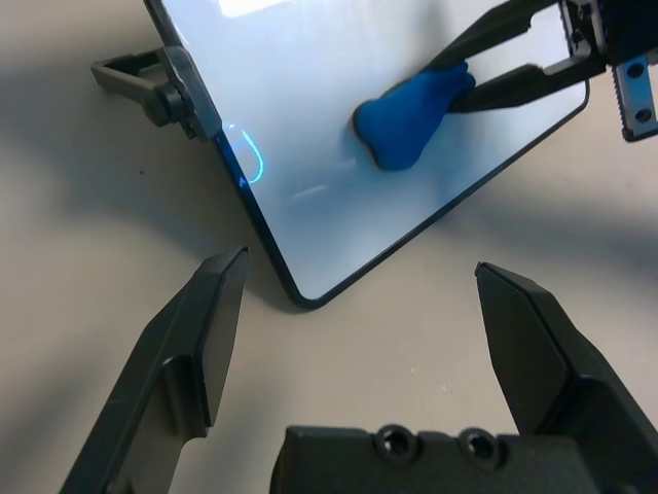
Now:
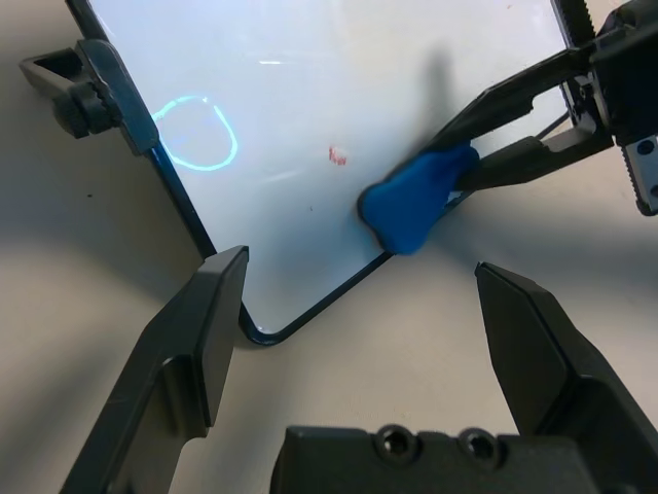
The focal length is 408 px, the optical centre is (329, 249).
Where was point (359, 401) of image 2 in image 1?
[389, 361]
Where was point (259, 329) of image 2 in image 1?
[302, 294]
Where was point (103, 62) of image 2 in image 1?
[180, 64]
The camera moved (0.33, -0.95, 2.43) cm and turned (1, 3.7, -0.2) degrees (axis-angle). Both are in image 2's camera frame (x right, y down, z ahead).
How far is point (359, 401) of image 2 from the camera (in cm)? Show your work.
Same point in image 1: (389, 361)
Lens distortion: small
Corrected for the turn = (389, 361) rotated by (-1, -3.7, 0.2) degrees = (362, 368)
Parallax in y = 368 - 401 = -33 px
Pixels from centre = 368 - 249 = 119 px
Depth = (focal length × move down - pixels from centre × move ahead) / parallax = (408 × (-0.95) - 119 × 2.43) / (-33) = (-387.6 - 289.17) / (-33) = -676.77 / (-33) = 20.5 cm
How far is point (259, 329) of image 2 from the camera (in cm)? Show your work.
Same point in image 1: (302, 294)
Lens distortion: small
Corrected for the turn = (302, 294) rotated by (-1, -3.7, 0.2) degrees = (275, 301)
Parallax in y = 301 - 329 = -28 px
Pixels from centre = 301 - 249 = 52 px
Depth = (focal length × move down - pixels from centre × move ahead) / parallax = (408 × (-0.95) - 52 × 2.43) / (-28) = (-387.6 - 126.36) / (-28) = -513.96 / (-28) = 18.4 cm
